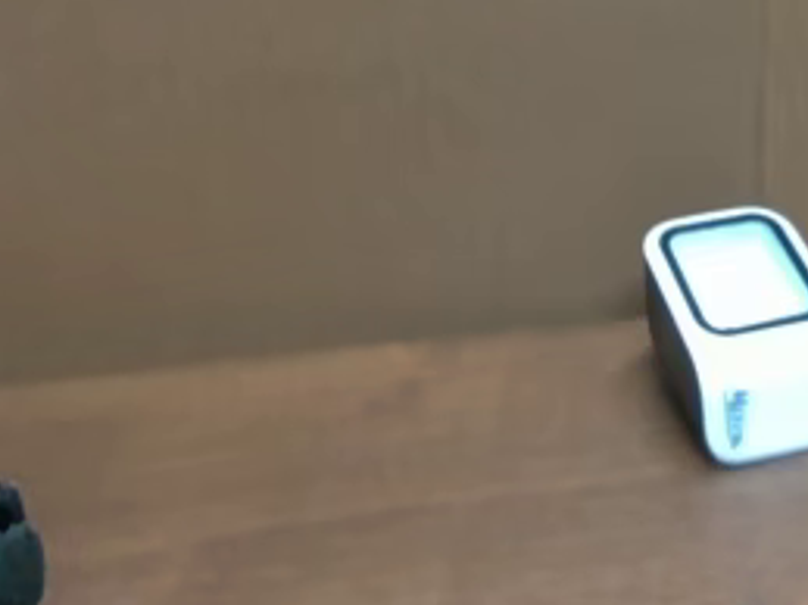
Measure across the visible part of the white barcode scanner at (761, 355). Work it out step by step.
Real size ≈ 13.9 cm
Edges: (728, 210), (784, 453)
Size in the image = √((784 - 728)² + (453 - 210)²) = 249 px
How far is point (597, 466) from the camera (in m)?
0.526
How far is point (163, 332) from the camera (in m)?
0.685
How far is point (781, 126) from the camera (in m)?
0.636
